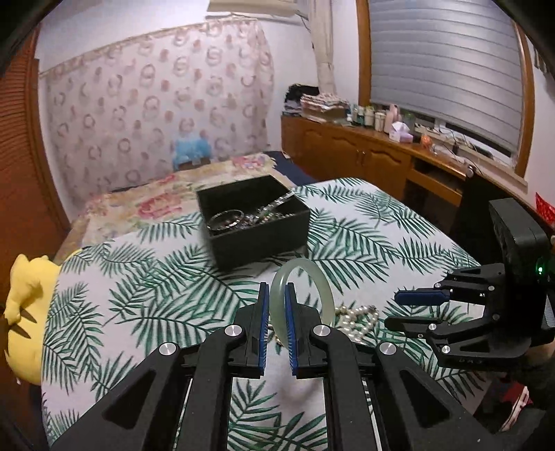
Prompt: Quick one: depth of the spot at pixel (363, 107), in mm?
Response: 1522 millimeters

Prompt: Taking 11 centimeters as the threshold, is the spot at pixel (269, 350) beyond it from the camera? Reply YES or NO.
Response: YES

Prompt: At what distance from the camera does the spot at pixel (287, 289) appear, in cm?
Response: 11.9 centimeters

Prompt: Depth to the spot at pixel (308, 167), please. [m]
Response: 1.948 meters

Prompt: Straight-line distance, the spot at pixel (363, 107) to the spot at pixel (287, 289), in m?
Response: 1.973 meters

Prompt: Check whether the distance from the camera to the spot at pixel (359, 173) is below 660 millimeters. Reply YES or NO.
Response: NO

